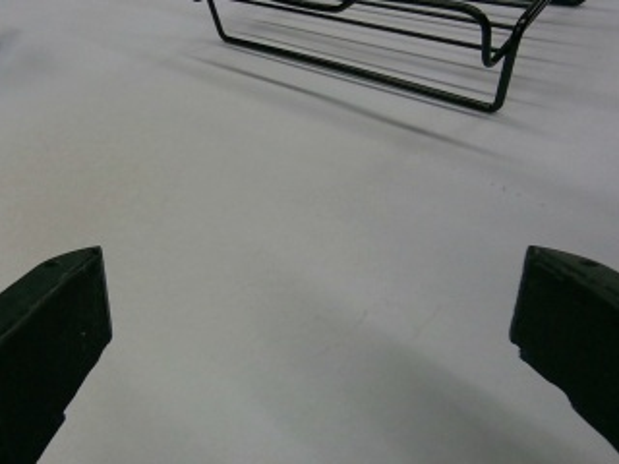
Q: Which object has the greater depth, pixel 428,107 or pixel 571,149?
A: pixel 428,107
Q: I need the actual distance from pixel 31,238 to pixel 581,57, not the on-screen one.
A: 0.297 m
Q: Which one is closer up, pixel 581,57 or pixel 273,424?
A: pixel 273,424
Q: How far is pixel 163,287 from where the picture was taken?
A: 0.175 m
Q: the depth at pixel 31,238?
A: 0.206 m
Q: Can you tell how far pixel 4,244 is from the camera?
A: 0.206 m
